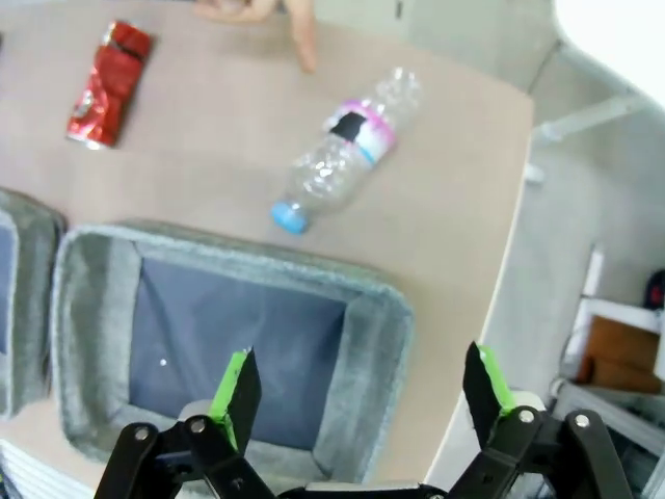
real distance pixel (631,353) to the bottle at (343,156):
1.711 metres
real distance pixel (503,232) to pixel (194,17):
0.393 metres
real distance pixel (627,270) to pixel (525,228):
0.613 metres
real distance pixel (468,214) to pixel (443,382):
0.171 metres
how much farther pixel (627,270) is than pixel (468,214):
0.960 metres
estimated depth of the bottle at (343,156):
0.301 metres
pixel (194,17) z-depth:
0.327 metres
